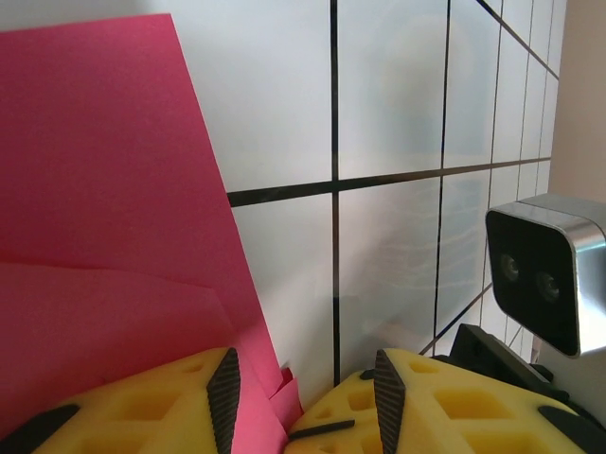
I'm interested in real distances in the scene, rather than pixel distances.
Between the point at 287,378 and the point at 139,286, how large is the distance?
0.210 ft

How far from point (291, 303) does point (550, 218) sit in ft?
0.27

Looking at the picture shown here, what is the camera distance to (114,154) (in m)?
0.07

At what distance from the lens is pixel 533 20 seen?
1.100ft

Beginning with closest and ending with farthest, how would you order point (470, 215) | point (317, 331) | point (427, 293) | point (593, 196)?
point (317, 331) < point (427, 293) < point (470, 215) < point (593, 196)

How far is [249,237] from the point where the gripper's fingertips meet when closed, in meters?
0.04

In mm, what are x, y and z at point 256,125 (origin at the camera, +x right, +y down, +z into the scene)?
(-12, -28, 100)

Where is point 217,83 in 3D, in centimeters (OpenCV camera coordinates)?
(-2.0, -3.5, 8.9)

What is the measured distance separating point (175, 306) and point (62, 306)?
2.3cm

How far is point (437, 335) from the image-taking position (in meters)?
0.23

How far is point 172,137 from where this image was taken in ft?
0.26

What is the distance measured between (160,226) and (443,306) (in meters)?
0.20

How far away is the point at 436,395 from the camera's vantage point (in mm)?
69

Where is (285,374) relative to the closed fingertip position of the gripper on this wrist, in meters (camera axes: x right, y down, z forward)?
(-0.006, 0.012, 0.027)

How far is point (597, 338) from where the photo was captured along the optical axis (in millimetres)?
105

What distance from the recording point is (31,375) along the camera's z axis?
65 millimetres

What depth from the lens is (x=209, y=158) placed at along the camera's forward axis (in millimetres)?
88

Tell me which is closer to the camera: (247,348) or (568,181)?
(247,348)

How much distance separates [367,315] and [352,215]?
0.151 ft

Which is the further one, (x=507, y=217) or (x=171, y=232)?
(x=507, y=217)

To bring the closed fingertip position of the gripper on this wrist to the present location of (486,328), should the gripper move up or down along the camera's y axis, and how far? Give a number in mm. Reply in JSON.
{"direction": "down", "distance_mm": 51}

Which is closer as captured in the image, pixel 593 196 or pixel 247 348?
pixel 247 348

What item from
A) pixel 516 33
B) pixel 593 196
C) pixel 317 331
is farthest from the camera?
pixel 593 196

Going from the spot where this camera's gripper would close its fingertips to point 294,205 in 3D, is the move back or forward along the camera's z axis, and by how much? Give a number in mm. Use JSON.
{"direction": "forward", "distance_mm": 21}

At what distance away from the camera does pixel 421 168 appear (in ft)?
0.60

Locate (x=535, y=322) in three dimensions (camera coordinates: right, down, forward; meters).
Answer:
(0.079, 0.031, 0.125)

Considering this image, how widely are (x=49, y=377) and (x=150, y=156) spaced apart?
1.78 inches
